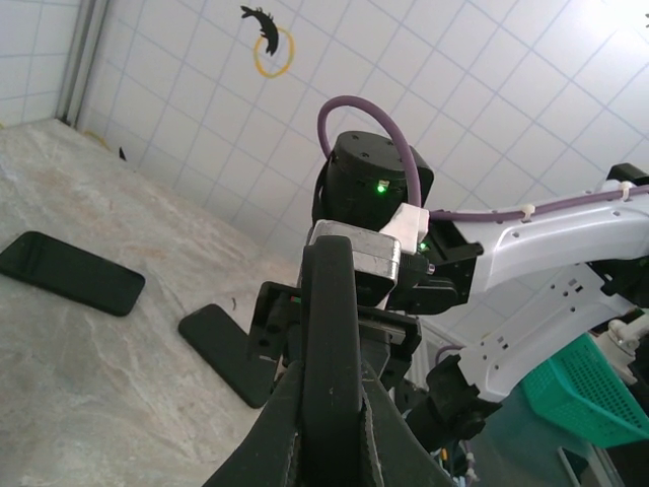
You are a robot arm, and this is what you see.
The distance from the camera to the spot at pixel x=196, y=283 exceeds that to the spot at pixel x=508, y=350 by 11.6 centimetres.
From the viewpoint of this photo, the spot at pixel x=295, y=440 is 6.6 centimetres away.
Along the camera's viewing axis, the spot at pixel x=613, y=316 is 41.3 centimetres out.
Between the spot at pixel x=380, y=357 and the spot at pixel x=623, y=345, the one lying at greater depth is the spot at pixel x=623, y=345.
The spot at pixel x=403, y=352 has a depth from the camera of 24.9 centimetres.
